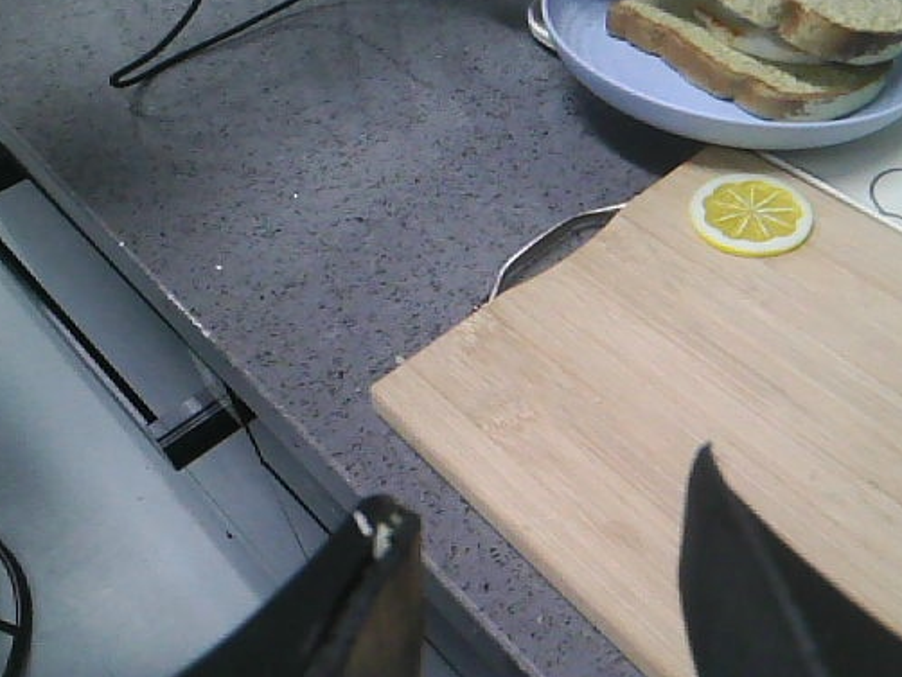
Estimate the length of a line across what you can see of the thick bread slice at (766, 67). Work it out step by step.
Real span ≈ 15.3 cm
Edge pixels: (612, 5), (859, 105)
Span in the image = √((859 − 612)² + (105 − 5)²) = 266 px
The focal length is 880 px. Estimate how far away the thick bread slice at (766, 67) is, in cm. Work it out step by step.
Distance = focal length × real span / span in the image = 880 × 15.3 / 266 = 50.6 cm
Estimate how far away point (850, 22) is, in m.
0.461
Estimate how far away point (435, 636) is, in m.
0.362
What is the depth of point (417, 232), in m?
0.453
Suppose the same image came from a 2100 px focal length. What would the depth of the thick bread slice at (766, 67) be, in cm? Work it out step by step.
Distance = focal length × real span / span in the image = 2100 × 15.3 / 266 = 120.8 cm
